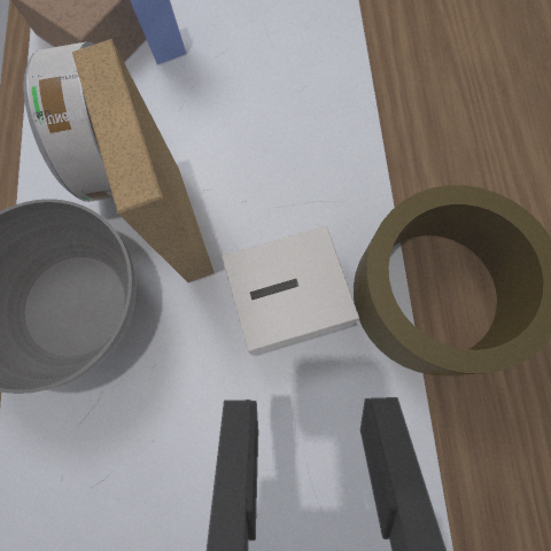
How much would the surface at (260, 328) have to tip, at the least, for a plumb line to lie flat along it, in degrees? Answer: 90
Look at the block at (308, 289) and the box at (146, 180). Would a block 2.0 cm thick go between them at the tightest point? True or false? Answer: false
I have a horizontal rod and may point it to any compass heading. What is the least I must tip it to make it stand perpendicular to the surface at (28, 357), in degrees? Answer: 32
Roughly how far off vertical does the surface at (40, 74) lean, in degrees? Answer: 87
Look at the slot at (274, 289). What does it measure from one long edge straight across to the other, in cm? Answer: 0.5
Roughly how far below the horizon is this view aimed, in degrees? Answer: 75
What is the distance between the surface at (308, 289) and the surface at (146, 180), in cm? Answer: 10.8
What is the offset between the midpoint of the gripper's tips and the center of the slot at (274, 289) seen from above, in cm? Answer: 6.2
